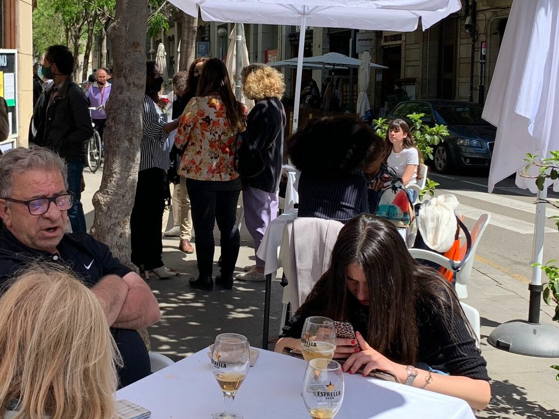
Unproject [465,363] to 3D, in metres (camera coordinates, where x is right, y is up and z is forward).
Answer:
(0.65, -0.54, 3.01)

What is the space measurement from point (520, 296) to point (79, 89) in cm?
419

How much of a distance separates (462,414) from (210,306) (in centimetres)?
407

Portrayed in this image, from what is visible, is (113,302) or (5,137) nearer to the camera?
(113,302)

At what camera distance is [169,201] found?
1050 cm

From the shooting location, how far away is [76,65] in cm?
3589

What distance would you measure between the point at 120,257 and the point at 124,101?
33.5 inches

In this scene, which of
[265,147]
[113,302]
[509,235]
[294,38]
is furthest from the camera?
[294,38]

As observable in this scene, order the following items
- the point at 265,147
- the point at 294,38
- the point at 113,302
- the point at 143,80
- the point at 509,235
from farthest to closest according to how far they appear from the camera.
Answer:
1. the point at 294,38
2. the point at 509,235
3. the point at 265,147
4. the point at 143,80
5. the point at 113,302

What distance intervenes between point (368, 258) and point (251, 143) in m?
3.68

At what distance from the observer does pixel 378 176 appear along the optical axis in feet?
18.2

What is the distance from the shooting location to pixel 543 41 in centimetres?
506

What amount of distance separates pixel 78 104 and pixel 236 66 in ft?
15.1

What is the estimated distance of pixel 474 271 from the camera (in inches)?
327

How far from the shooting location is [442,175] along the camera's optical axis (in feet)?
59.9

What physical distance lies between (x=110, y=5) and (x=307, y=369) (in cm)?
3137

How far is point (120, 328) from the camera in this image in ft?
10.2

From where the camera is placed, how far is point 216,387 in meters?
2.66

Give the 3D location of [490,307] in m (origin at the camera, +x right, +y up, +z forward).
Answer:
(1.71, -0.80, 6.97)

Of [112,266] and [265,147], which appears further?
[265,147]

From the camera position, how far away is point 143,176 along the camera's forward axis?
720 centimetres

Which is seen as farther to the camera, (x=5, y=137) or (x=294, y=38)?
(x=294, y=38)

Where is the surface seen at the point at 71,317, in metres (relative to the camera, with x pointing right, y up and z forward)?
(-0.41, -0.21, 1.63)
